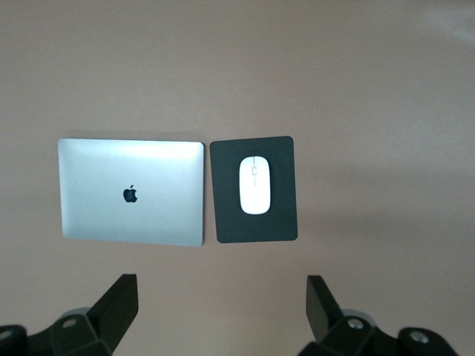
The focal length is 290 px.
**Question:** What is the longest dimension of the white mouse?
**Answer:** 11.2cm

**Question:** How wide do my fingers need to spread to hold the white mouse?
**Answer:** 5.8cm

**Question:** Depth reading at the white mouse?
**Answer:** 55.7cm

